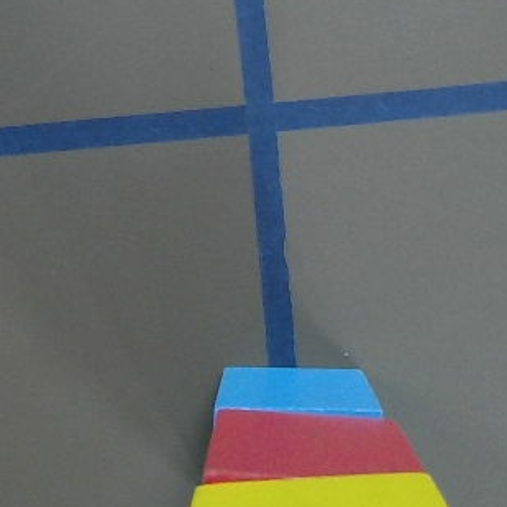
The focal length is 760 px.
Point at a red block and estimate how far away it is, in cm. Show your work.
Position in the image: (255, 447)
Edge pixels: (210, 447), (405, 436)
Apparent size = √((405 − 210)² + (447 − 436)²) = 195 px
Real size ≈ 5.1 cm
Depth = focal length × real size / apparent size = 760 × 5.1 / 195 = 19.9 cm
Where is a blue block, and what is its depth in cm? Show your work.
Position in the image: (328, 391)
Edge pixels: (219, 391), (373, 393)
Apparent size = √((373 − 219)² + (393 − 391)²) = 154 px
Real size ≈ 4.8 cm
Depth = focal length × real size / apparent size = 760 × 4.8 / 154 = 23.7 cm
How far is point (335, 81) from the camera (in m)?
0.26
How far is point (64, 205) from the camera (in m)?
0.26
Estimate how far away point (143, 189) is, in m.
0.26
